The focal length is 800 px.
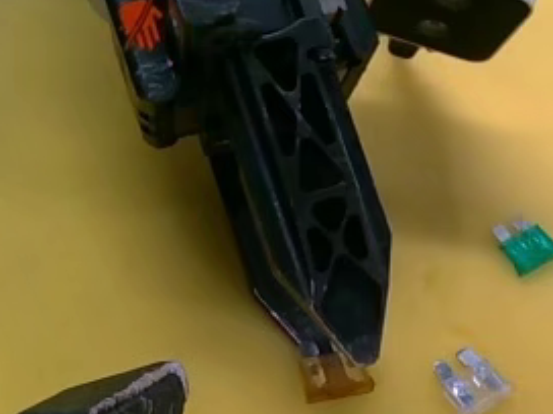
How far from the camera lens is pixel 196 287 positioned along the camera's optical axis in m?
0.224

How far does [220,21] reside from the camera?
0.605 feet

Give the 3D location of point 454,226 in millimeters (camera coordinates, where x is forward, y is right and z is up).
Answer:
(255, 57, -6)

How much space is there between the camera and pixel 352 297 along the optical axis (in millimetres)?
188

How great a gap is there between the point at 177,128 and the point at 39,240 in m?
0.051

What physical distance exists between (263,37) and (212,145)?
39mm

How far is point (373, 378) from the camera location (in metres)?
0.204

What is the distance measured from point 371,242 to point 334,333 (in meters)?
0.023

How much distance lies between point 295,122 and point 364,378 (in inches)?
2.66

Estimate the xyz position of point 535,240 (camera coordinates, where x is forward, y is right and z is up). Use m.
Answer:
(0.247, 0.082, -0.010)

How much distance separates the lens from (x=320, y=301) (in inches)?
7.21

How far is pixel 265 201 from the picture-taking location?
0.605 ft

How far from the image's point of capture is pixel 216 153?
22.2 centimetres

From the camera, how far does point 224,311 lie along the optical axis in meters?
0.220

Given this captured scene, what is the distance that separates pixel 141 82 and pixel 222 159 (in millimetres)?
34

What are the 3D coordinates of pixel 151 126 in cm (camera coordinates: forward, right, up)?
(21.1, -3.1, 1.9)

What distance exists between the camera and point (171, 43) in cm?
19.8
